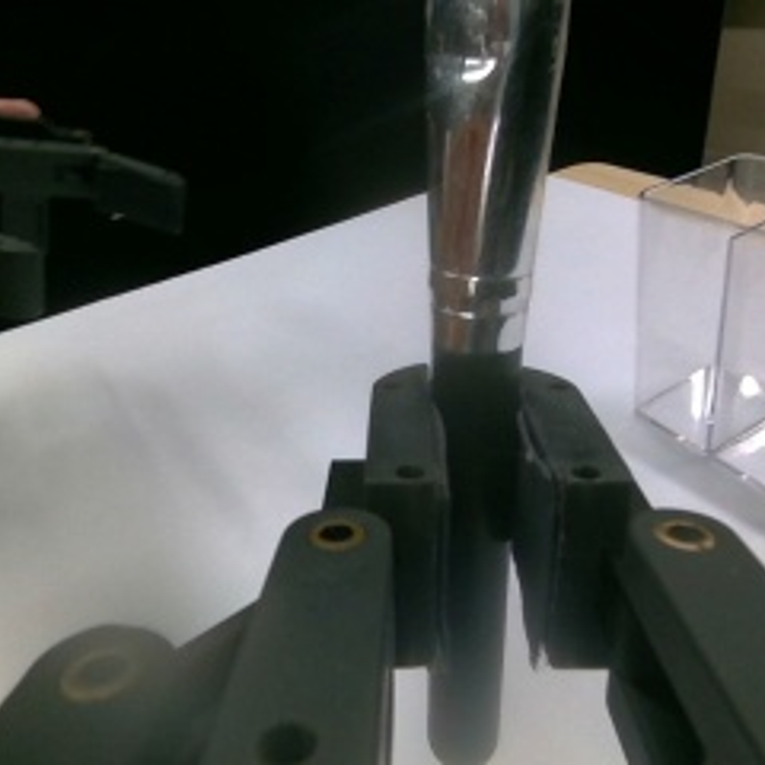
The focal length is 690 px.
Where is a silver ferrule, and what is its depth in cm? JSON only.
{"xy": [466, 135], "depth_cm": 7.1}
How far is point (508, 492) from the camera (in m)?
0.085
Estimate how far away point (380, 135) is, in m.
0.902
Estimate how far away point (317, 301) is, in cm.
44.9
